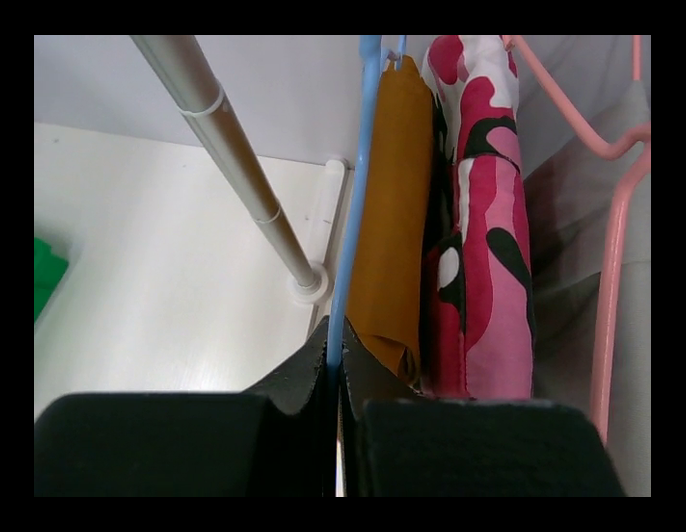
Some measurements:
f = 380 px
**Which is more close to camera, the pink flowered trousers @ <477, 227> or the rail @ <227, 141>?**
rail

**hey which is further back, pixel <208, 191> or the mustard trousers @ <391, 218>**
pixel <208, 191>

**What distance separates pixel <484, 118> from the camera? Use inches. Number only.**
9.4

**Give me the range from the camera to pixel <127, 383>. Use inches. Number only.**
19.9

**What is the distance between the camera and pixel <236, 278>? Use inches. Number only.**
20.9

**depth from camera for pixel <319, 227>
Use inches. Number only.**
20.4

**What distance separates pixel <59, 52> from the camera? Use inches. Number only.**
17.9

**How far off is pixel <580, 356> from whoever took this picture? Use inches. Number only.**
9.2

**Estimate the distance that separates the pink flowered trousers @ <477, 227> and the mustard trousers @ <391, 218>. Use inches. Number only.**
2.0

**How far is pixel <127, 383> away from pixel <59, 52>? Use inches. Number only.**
16.7

